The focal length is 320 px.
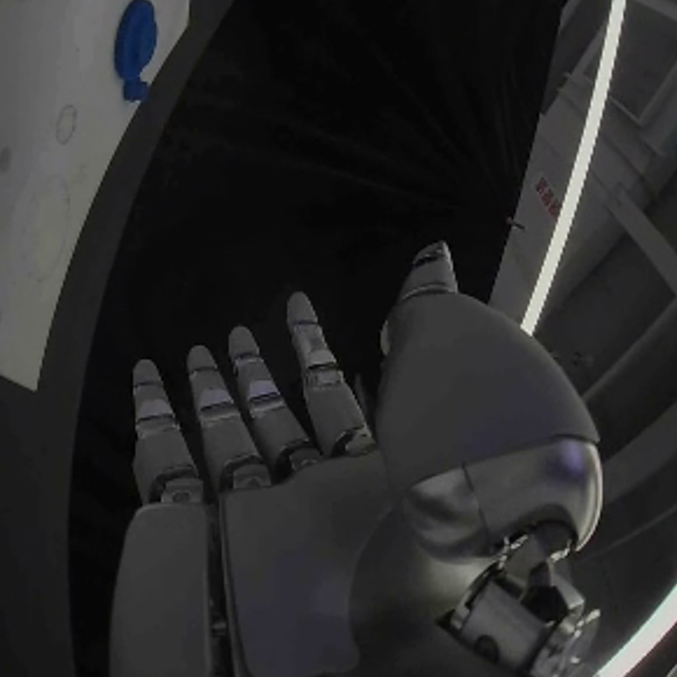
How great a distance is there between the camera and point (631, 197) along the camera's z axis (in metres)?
1.464

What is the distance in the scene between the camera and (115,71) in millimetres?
207

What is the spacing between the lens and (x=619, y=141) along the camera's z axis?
1499mm

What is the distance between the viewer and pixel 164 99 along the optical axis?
37.2 centimetres

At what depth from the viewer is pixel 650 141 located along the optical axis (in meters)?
1.272

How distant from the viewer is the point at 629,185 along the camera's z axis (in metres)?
1.455

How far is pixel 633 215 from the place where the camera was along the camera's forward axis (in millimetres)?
1339

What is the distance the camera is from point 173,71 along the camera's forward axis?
36.1cm
